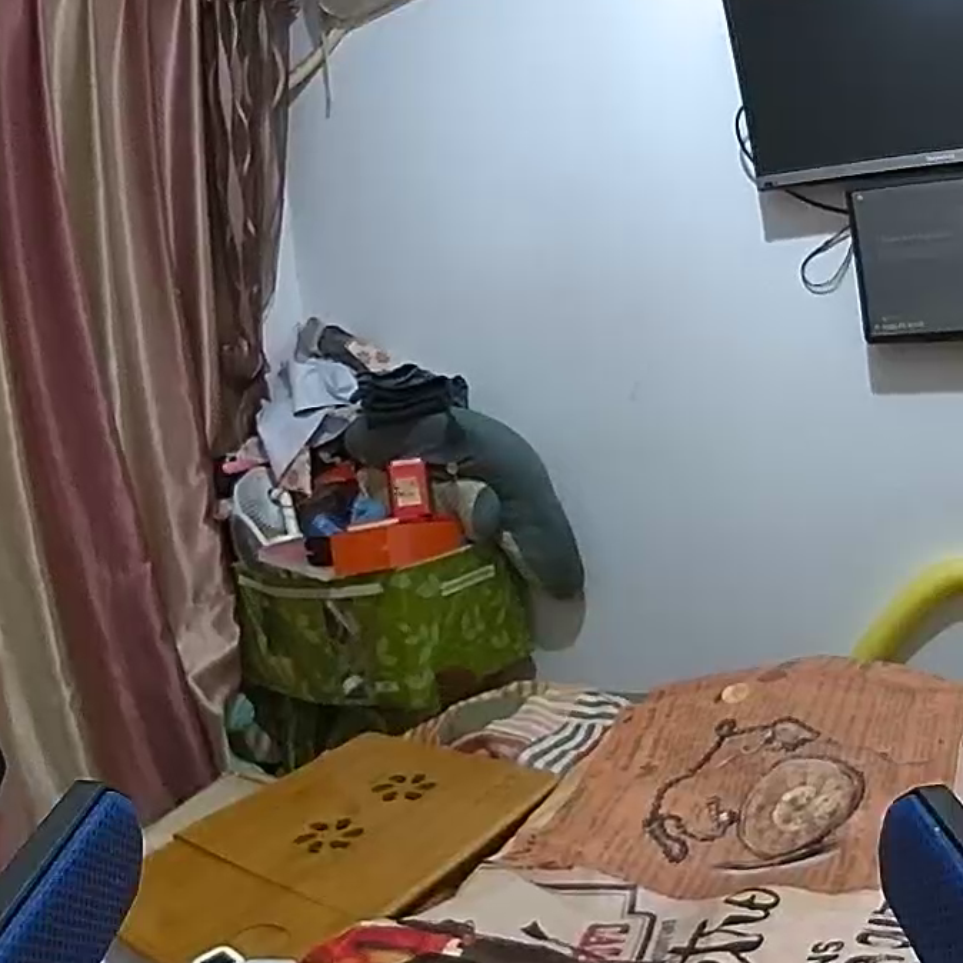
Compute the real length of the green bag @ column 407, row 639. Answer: 0.69 m.
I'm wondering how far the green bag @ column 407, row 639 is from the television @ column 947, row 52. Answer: 1.54 m.
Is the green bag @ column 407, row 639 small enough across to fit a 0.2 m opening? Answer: No.
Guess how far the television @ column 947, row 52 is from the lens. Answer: 1.23 m.
